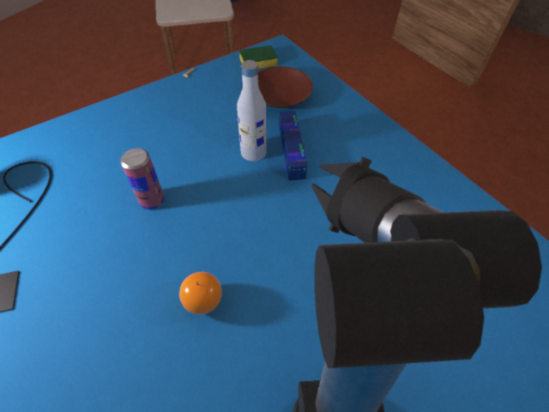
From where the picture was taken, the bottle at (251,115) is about 77.1 cm away.
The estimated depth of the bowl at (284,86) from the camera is 104.0 cm.
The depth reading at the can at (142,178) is 71.2 cm.
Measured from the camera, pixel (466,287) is 23.8 cm away.
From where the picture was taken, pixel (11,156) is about 87.9 cm away.
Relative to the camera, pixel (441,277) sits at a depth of 24.2 cm.
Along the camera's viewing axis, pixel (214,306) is 63.7 cm out.
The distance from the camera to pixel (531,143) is 223.2 cm.
